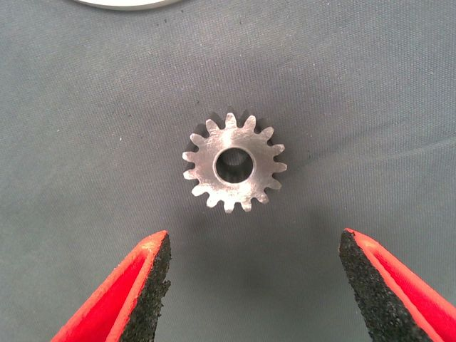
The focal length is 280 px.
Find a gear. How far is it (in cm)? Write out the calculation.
Location: (241, 182)
Edge pixels: (230, 112), (237, 202)
Size in pixels = sqrt((237 - 230)**2 + (202 - 112)**2) = 90 px
Actual size ~ 3.7 cm
Depth = focal length * actual size / size in pixels = 280 * 3.7 / 90 = 11.5 cm
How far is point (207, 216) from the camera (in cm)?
14.5
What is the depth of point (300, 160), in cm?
13.6
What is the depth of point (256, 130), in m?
0.114
